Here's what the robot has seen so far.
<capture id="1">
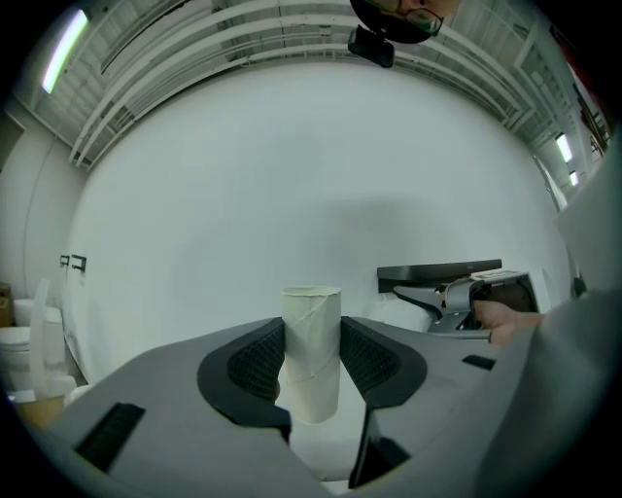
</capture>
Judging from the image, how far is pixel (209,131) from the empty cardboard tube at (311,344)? I get 68.1 cm.
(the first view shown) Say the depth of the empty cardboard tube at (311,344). Somewhere near 7.6 cm.
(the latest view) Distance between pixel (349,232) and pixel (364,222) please It's about 4.2 cm.
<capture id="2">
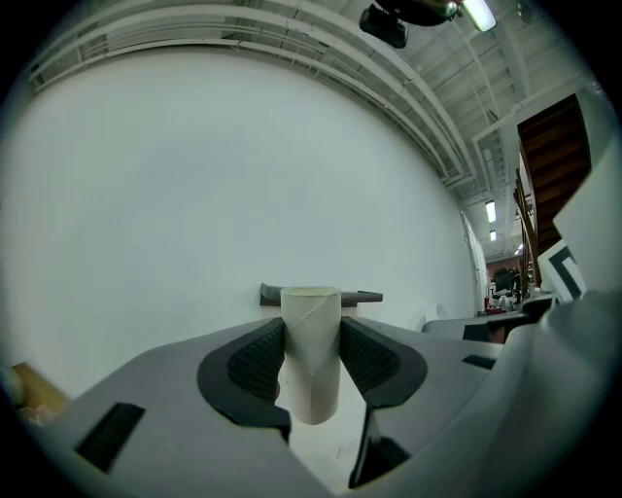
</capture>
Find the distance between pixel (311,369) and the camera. That's 7.4 cm.
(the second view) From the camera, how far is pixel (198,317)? About 23.7 cm.
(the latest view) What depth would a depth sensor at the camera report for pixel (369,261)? It's 47.8 cm away.
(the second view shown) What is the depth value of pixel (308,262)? It's 37.4 cm away.
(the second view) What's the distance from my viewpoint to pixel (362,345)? Roughly 6.3 cm from the viewpoint.
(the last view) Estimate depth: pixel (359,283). Depth: 43.5 cm.
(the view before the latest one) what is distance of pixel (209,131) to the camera 38.9 cm, roughly.
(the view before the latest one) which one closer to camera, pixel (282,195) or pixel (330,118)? Pixel (282,195) is in front.
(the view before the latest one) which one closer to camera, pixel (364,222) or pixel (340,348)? That's pixel (340,348).
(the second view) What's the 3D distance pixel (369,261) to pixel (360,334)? roughly 44.9 cm
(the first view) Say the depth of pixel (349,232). 28.3 cm or so.
